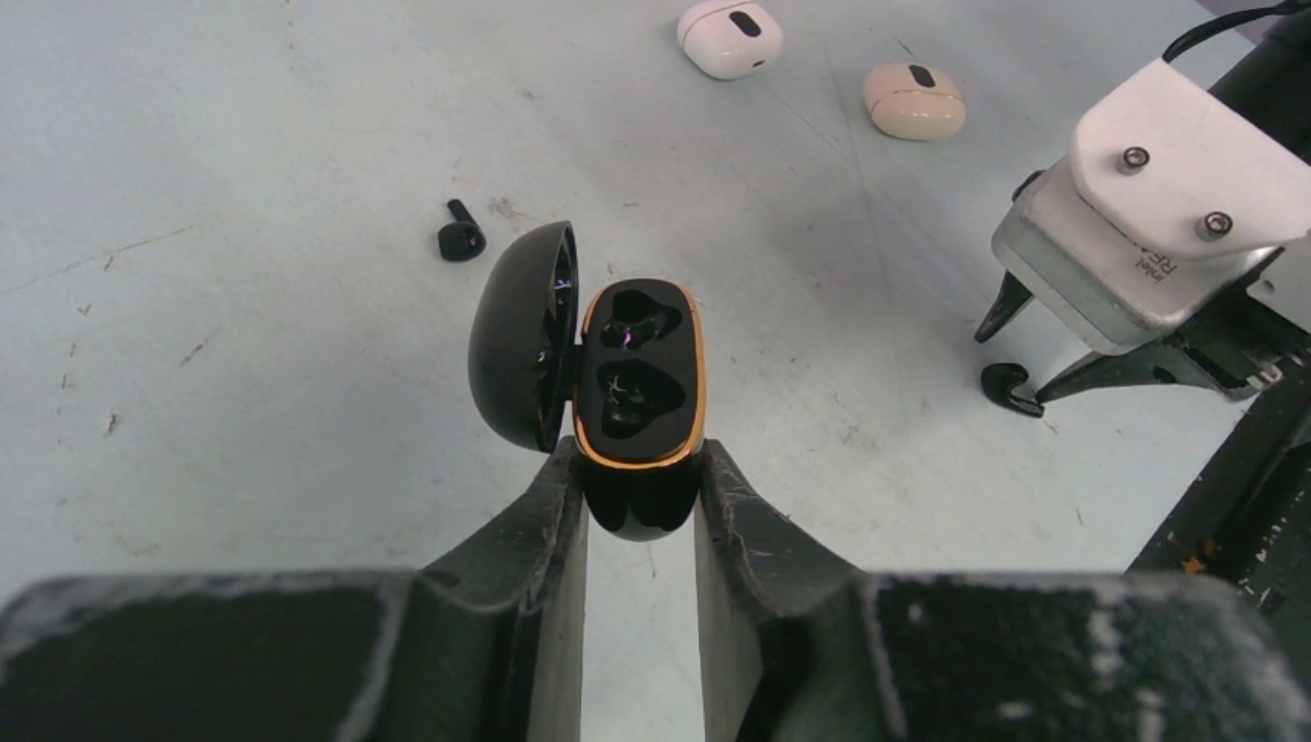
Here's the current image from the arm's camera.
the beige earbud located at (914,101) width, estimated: 5.3 centimeters
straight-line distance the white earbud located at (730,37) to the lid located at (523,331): 28.4 centimeters
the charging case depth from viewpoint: 11.8 centimeters
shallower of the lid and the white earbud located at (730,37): the lid
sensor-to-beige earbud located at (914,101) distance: 34.2 centimeters
